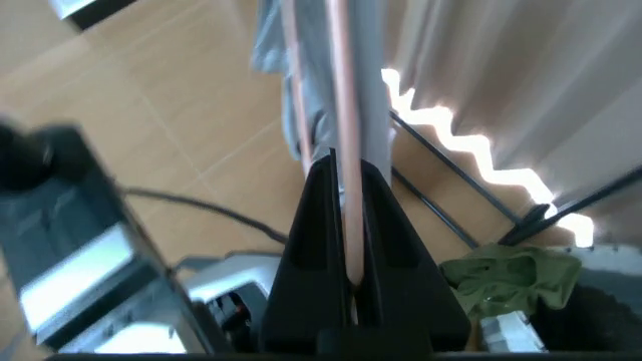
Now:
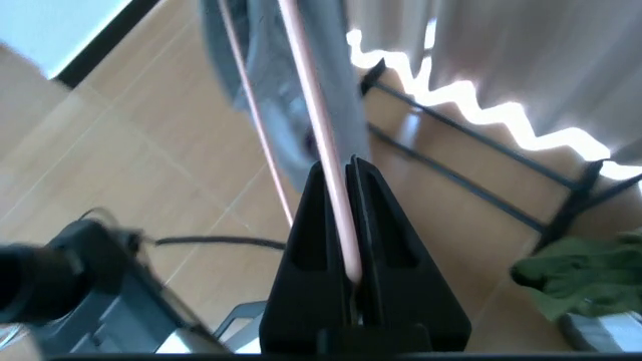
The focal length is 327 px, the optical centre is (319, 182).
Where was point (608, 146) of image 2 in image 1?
[552, 192]
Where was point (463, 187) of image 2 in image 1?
[423, 202]
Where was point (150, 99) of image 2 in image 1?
[155, 59]
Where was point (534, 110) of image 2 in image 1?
[496, 146]
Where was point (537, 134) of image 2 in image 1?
[495, 168]
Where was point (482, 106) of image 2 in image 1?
[454, 133]
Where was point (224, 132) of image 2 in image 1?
[216, 105]
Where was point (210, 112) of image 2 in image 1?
[208, 84]
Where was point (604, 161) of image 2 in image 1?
[548, 206]
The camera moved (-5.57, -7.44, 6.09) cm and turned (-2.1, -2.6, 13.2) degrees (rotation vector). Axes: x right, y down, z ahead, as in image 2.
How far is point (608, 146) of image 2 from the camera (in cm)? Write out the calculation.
Match in image 1: (552, 192)
Lens distortion: small
Without the rotation = (552, 192) rotated by (2.1, 2.6, -13.2) degrees = (570, 123)
Parallax in x = 570 − 608 = -38 px
Pixels from centre = 570 − 319 = 251 px
Depth = (focal length × move right − pixels from centre × move ahead) / parallax = (327 × (-5.57) − 251 × 6.09) / (-38) = (-1821.39 − 1528.59) / (-38) = -3349.98 / (-38) = 88.2 cm
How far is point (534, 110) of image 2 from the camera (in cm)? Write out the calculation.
Match in image 1: (496, 146)
Lens distortion: small
Without the rotation = (496, 146) rotated by (2.1, 2.6, -13.2) degrees = (502, 90)
Parallax in x = 502 − 534 = -32 px
Pixels from centre = 502 − 319 = 183 px
Depth = (focal length × move right − pixels from centre × move ahead) / parallax = (327 × (-5.57) − 183 × 6.09) / (-32) = (-1821.39 − 1114.47) / (-32) = -2935.86 / (-32) = 91.7 cm
